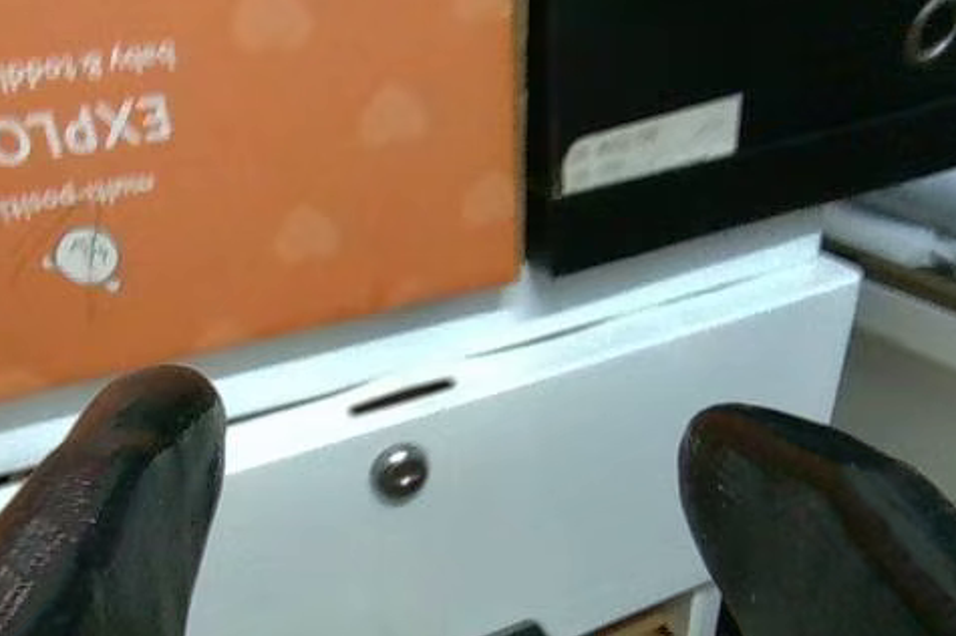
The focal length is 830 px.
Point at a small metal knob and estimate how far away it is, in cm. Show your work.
Pixel: (401, 475)
Edge pixels: (377, 494), (421, 450)
Size in pixels = √((421 − 377)² + (494 − 450)²) = 62 px
Real size ≈ 2.4 cm
Depth = focal length × real size ÷ size in pixels = 830 × 2.4 ÷ 62 = 32.1 cm
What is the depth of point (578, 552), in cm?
36.6
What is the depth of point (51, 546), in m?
0.062
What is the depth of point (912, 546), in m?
0.065
